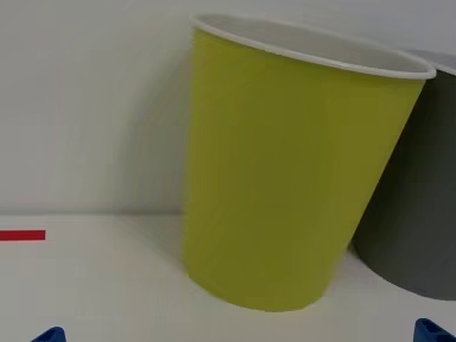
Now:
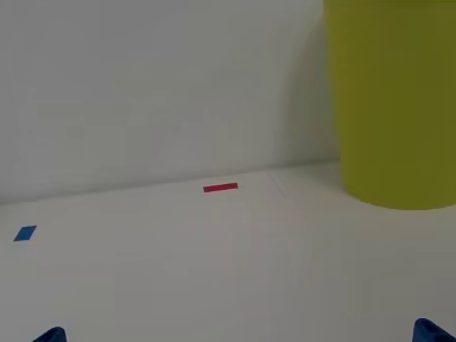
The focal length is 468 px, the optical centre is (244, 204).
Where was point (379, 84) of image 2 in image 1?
[244, 162]
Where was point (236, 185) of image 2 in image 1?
[43, 235]
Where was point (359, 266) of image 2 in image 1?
out of view
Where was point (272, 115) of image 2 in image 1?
[106, 151]
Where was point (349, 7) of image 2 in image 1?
[224, 58]
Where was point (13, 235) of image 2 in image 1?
out of view
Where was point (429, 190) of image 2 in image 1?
[280, 291]
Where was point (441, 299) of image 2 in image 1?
out of view
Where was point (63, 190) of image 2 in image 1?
out of view
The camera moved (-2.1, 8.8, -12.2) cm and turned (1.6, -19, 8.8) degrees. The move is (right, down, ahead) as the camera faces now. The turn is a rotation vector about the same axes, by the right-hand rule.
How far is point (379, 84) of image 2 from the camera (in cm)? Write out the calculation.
Same point in image 1: (244, 162)
Lens distortion: small
Without the rotation = (244, 162) rotated by (-1.6, 19, -8.8) degrees = (398, 161)
Parallax in y = 161 - 84 = 77 px
Pixels from centre = 161 - 204 = -43 px
Depth = (focal length * move down - pixels from centre * move ahead) / parallax = (468 * 8.8 - (-43) * (-12.2)) / 77 = (4118.4 - 524.6) / 77 = 3593.8 / 77 = 46.7 cm
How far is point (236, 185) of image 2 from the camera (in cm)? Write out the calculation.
Same point in image 1: (43, 235)
Lens distortion: small
Without the rotation = (43, 235) rotated by (-1.6, 19, -8.8) degrees = (216, 262)
Parallax in y = 262 - 185 = 77 px
Pixels from centre = 262 - 204 = 58 px
Depth = (focal length * move down - pixels from centre * move ahead) / parallax = (468 * 8.8 - 58 * (-12.2)) / 77 = (4118.4 - (-707.6)) / 77 = 4826 / 77 = 62.7 cm
